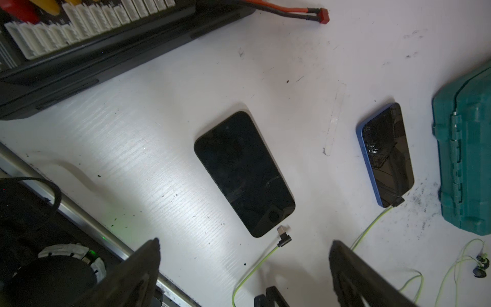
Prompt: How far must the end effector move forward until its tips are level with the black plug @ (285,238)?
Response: About 9.8 centimeters.

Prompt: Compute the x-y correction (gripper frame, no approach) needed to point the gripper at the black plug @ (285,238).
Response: Aligning the claw with the black plug @ (285,238) in the gripper's frame takes 5.6 centimeters to the right and 11.6 centimeters down.

